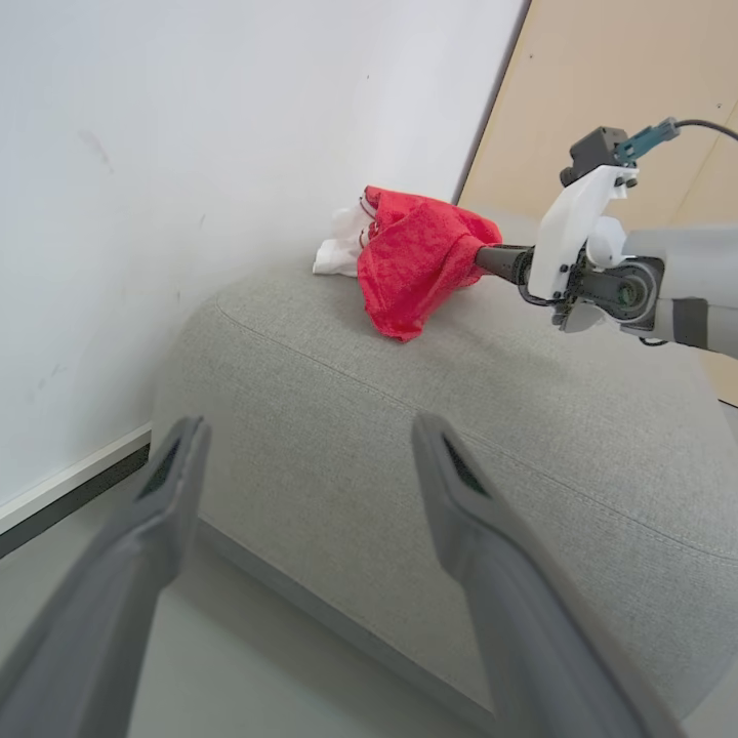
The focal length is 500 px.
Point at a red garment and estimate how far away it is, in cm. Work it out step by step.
Pixel: (409, 257)
Edges: (410, 339), (436, 200)
Span in pixels = sqrt((436 - 410)^2 + (339 - 200)^2) = 141 px
Actual span ≈ 12.5 cm
Depth = focal length * actual span / span in pixels = 500 * 12.5 / 141 = 44.3 cm
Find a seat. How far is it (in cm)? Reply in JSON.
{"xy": [563, 462], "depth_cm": 38.1}
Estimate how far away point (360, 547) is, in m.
0.443
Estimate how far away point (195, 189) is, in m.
0.587
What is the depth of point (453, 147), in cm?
138.2
